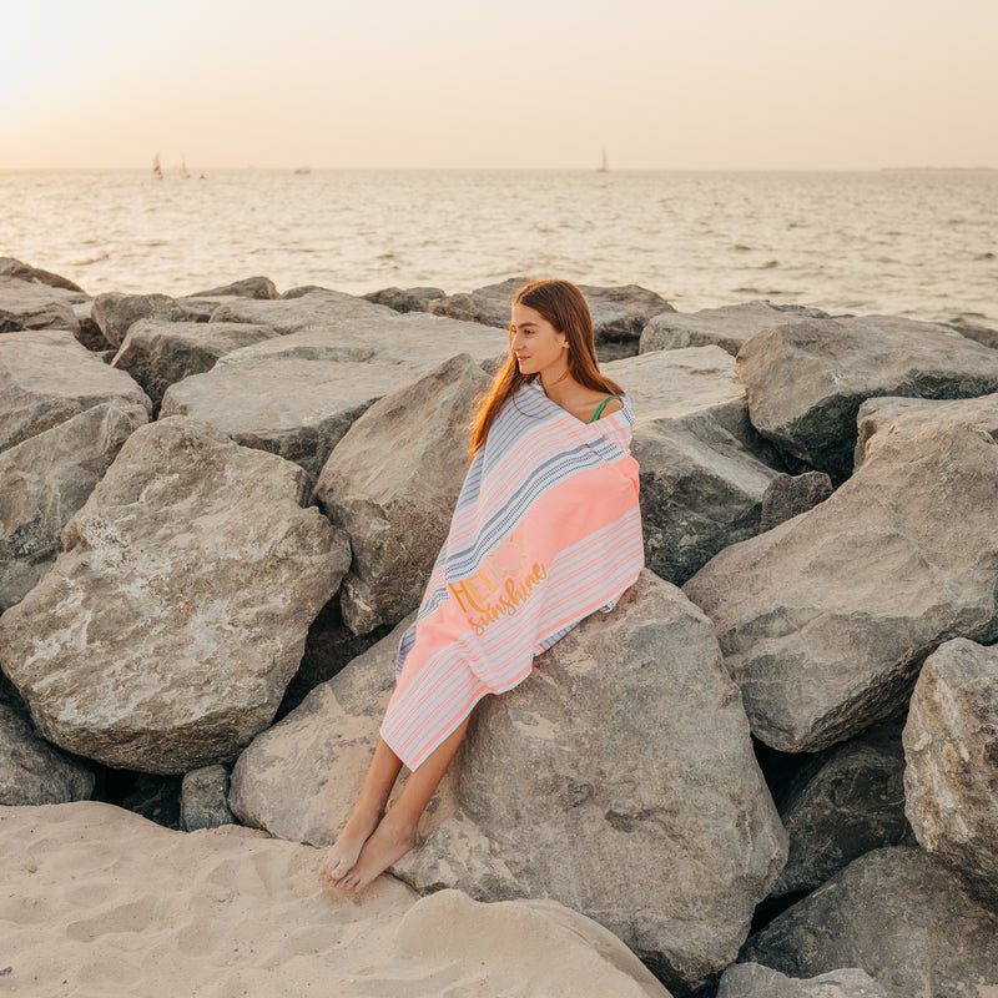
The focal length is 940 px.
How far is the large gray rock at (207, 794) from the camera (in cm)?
309.0
